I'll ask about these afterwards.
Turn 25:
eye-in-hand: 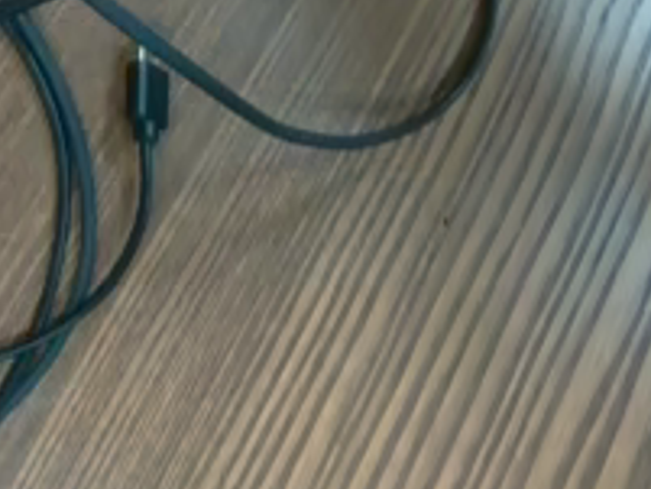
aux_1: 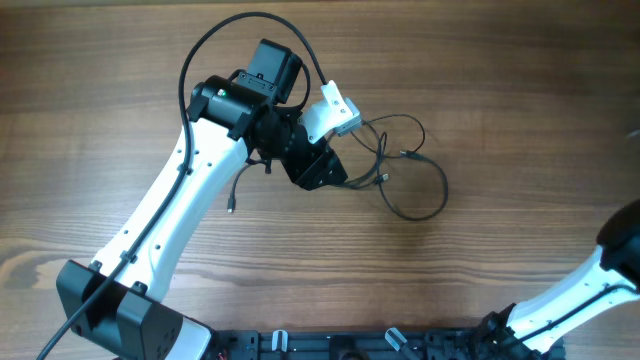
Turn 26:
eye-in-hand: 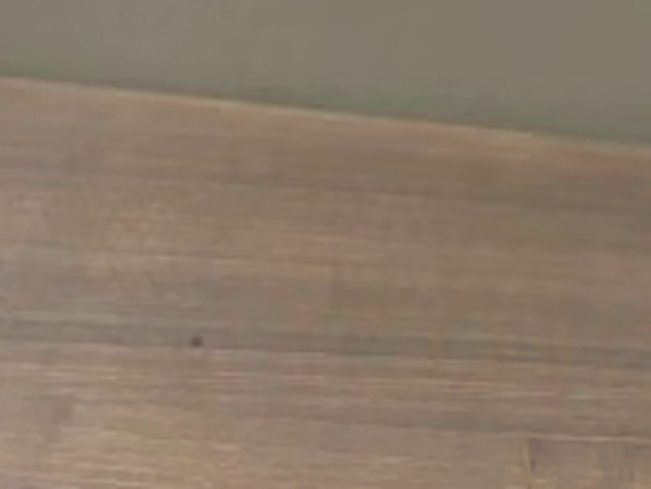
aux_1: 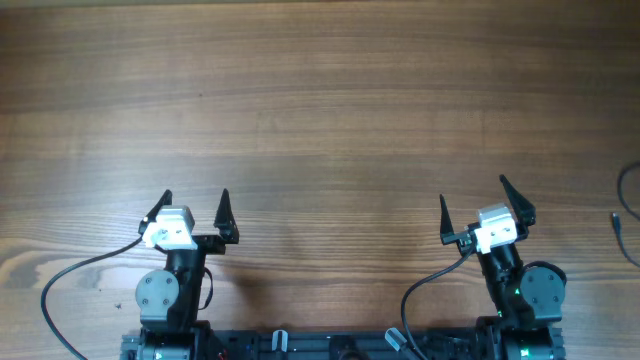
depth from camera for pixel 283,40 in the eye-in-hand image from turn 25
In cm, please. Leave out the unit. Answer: 33.3
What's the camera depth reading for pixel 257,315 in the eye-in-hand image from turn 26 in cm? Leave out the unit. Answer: 44.0
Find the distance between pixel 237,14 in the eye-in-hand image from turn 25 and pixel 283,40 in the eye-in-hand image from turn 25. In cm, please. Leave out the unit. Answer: 1.6
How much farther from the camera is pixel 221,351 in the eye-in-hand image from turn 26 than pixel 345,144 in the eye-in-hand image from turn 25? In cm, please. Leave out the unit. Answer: 8.3
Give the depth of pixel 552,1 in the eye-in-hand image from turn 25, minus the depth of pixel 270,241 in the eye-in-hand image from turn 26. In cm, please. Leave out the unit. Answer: -13.0
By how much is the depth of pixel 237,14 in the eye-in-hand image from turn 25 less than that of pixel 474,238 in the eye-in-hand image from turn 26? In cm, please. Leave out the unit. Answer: 17.9
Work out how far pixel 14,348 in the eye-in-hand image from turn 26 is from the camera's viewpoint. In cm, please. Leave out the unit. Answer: 40.9
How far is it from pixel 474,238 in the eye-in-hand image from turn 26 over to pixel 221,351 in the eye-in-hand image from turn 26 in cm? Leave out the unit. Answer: 15.3
